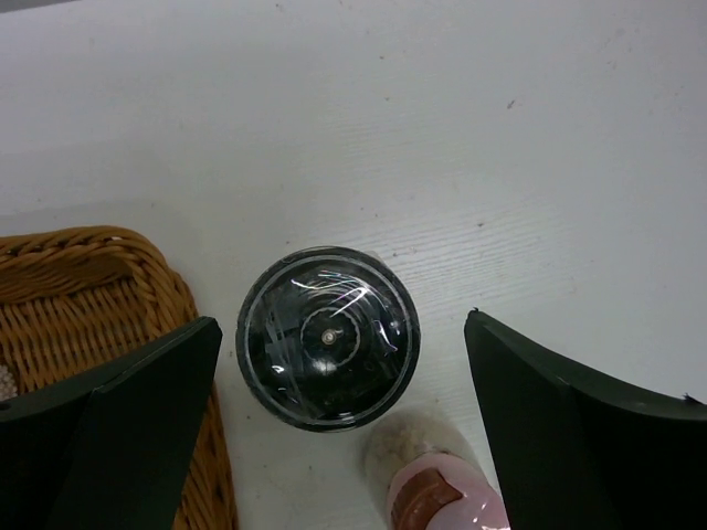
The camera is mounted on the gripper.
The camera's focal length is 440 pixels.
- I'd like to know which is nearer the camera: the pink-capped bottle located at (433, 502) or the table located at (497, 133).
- The pink-capped bottle
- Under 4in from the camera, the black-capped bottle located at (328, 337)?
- Nope
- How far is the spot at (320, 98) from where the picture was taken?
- About 11.8in
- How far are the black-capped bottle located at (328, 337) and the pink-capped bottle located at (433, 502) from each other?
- About 3.1in
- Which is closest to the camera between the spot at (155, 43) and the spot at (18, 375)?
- The spot at (18, 375)
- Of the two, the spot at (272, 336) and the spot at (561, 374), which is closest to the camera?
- The spot at (561, 374)
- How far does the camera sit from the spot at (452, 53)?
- About 12.1in
